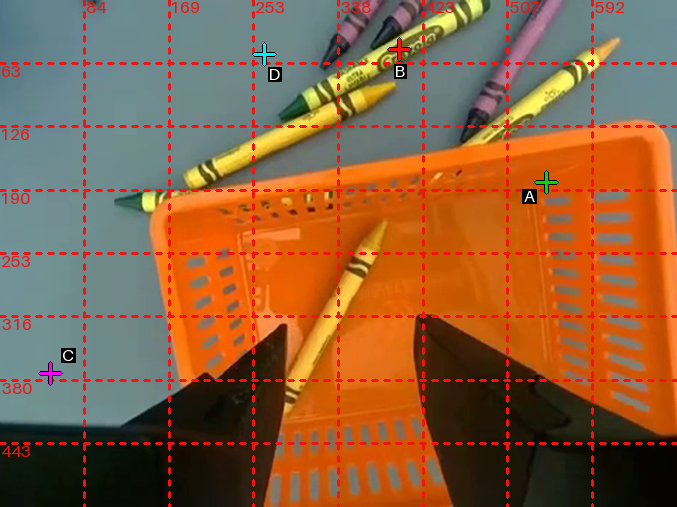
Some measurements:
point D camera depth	7.3 inches
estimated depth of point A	7.2 inches
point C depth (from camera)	7.6 inches
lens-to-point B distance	7.1 inches
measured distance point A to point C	8.9 inches
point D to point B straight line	2.1 inches
